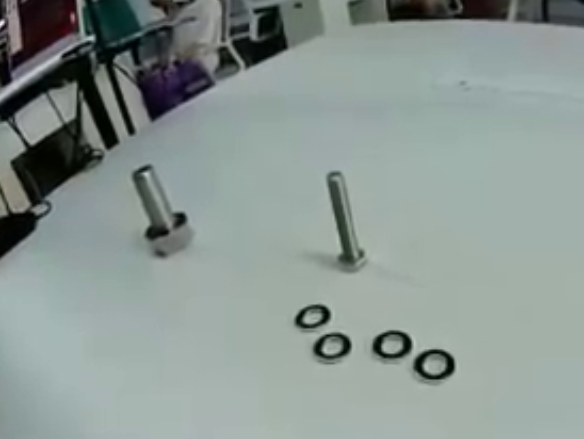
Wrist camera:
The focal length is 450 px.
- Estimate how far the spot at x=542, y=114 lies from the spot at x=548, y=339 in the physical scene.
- About 31.7 cm.
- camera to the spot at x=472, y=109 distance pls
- About 45.1 cm.
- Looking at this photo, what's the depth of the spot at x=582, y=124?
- About 37.9 cm.
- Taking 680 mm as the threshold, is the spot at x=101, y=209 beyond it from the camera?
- No.
